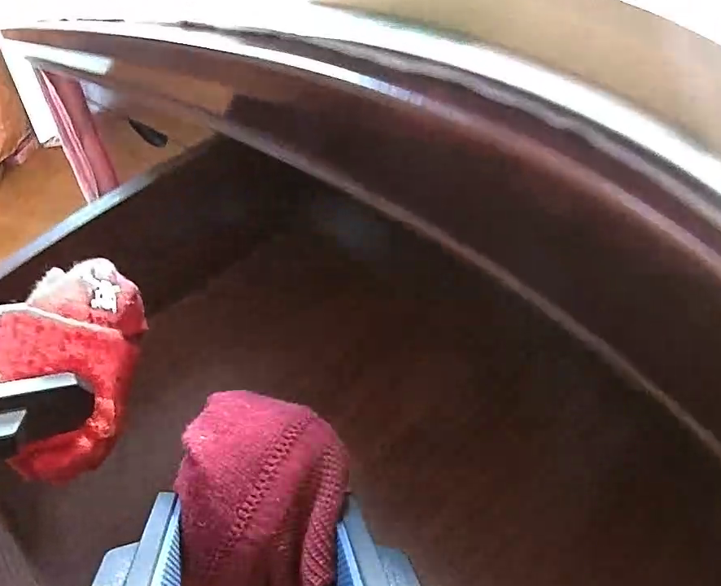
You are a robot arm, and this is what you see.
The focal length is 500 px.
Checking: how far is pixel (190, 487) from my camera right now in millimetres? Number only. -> 107
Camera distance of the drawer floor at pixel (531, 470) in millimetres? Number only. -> 216
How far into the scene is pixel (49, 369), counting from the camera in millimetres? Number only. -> 124
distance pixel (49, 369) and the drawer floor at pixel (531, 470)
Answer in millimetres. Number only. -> 203
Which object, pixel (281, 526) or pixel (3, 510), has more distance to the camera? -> pixel (3, 510)
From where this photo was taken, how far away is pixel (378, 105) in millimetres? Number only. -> 137
